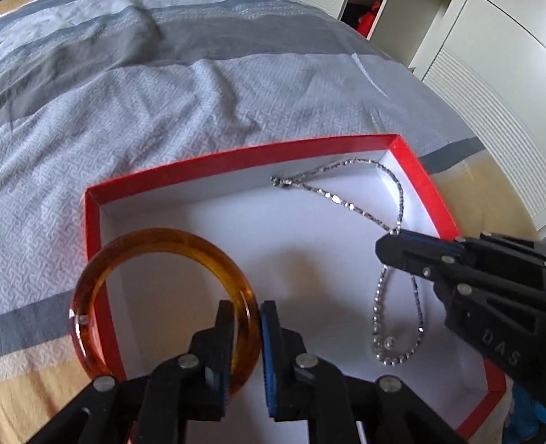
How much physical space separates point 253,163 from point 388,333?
0.132m

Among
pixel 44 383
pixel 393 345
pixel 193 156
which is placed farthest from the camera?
pixel 193 156

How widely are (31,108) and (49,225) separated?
14.6 centimetres

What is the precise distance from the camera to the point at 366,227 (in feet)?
0.601

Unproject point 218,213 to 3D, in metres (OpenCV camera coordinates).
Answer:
(-0.032, -0.005, 0.160)

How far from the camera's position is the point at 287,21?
0.356m

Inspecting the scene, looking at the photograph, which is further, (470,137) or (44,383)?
(470,137)

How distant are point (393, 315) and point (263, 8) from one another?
50.3 cm

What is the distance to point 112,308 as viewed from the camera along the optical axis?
4.16 inches

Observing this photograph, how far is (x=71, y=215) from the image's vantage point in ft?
0.435

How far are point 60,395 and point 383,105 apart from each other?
0.364m

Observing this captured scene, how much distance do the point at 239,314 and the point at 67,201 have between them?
12.8 cm

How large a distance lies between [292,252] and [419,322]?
10.2 cm

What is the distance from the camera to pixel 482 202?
0.236m

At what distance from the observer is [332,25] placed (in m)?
0.385

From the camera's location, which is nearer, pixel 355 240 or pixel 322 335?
pixel 322 335

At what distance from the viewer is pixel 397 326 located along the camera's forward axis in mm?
154

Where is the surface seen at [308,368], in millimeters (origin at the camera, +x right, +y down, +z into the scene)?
(11, 43, 73)

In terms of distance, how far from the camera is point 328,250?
0.167m

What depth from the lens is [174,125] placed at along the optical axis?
7.07 inches

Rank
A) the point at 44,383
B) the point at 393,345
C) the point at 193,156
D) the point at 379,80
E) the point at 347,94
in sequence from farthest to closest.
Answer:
the point at 379,80
the point at 347,94
the point at 193,156
the point at 393,345
the point at 44,383

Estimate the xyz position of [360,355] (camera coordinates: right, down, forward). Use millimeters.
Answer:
(53, 76, 140)

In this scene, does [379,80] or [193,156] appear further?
[379,80]
